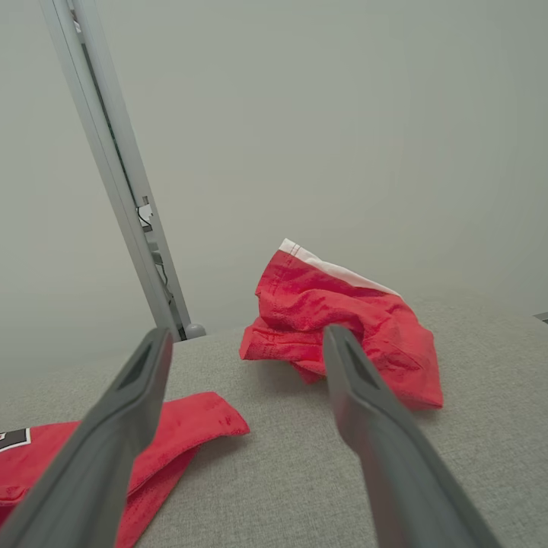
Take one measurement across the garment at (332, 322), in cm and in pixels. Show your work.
True size ≈ 13.9 cm
Edges: (257, 296), (437, 360)
Size in the image = √((437 − 257)² + (360 − 296)²) = 191 px
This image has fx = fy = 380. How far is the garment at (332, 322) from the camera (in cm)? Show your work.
Distance = focal length × true size / size in the image = 380 × 13.9 / 191 = 27.7 cm
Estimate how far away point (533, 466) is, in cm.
20.7
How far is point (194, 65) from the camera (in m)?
0.580
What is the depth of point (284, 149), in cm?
63.8
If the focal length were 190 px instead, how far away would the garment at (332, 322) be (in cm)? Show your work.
Distance = focal length × true size / size in the image = 190 × 13.9 / 191 = 13.8 cm
